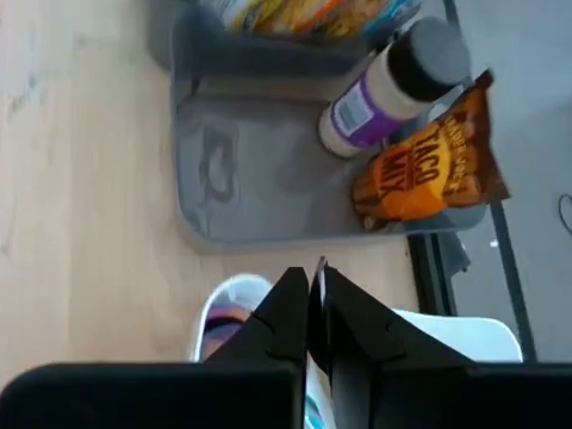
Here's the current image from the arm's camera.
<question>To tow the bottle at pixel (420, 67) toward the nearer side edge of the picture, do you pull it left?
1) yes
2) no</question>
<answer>2</answer>
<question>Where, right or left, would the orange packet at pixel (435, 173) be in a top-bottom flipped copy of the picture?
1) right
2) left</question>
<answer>1</answer>
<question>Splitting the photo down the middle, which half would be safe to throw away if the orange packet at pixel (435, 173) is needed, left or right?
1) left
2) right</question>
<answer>1</answer>
